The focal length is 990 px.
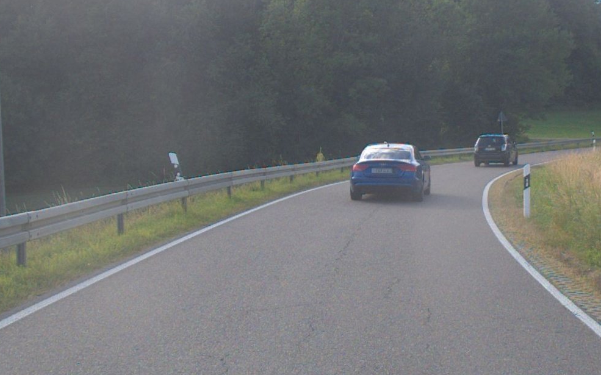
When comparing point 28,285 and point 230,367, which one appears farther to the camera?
point 28,285

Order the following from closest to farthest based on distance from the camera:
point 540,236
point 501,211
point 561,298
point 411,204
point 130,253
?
point 561,298 → point 130,253 → point 540,236 → point 501,211 → point 411,204

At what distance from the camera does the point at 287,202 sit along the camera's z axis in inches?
905

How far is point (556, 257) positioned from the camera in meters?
13.0

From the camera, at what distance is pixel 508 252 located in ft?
44.8

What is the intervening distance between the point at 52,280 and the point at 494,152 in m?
40.7

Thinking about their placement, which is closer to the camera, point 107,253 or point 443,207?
point 107,253

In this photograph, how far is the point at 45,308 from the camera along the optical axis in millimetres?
9009

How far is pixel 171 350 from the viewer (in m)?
7.24

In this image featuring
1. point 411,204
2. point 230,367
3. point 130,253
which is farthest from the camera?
point 411,204

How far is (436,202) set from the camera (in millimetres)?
23621

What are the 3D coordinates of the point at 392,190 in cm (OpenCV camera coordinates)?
(215, 7, 2307)

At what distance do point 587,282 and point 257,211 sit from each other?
10.4 meters

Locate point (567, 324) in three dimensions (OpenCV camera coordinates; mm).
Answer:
(2300, 1125, 8442)

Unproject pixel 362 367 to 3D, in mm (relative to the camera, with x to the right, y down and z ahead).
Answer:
(432, 1188, 6892)

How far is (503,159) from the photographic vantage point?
163ft

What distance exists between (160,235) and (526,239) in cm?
572

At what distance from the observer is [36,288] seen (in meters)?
10.2

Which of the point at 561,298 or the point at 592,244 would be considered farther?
the point at 592,244

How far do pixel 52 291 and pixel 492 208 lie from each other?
1339cm

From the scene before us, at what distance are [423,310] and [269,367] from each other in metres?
2.69

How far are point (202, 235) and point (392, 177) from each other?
331 inches

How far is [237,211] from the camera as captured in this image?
805 inches
